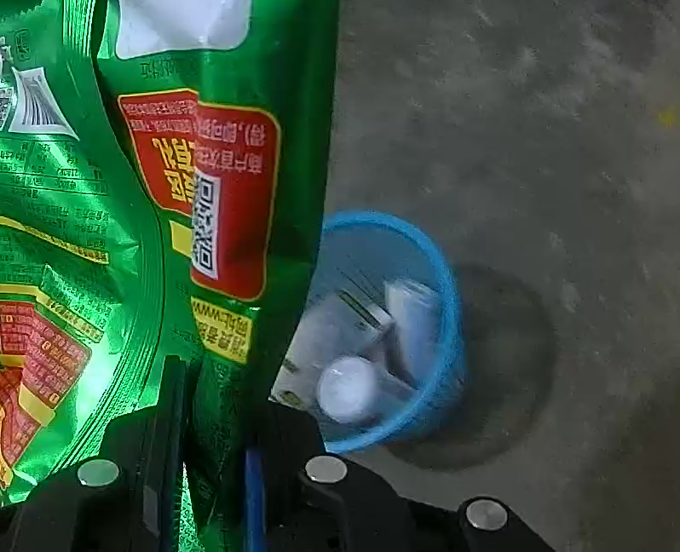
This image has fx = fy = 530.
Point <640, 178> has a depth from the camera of 62.5 cm.
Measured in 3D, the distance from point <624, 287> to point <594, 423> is 16.6 cm.
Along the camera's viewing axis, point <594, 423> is 55.0 cm out.
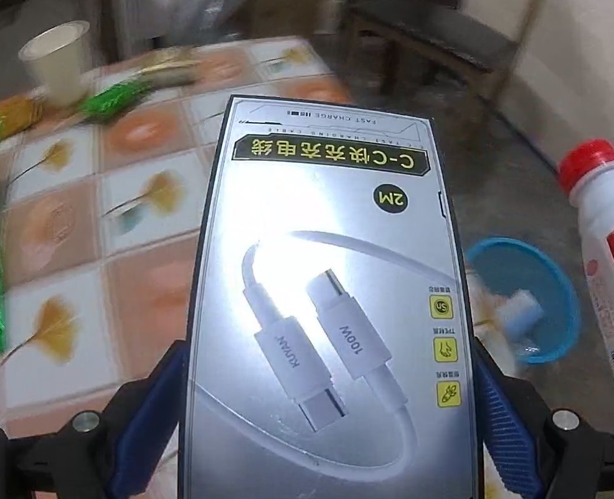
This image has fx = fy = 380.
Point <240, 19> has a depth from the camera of 127.8 cm.
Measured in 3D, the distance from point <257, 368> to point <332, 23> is 169.9 cm.
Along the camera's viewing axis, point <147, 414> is 7.9 cm out.
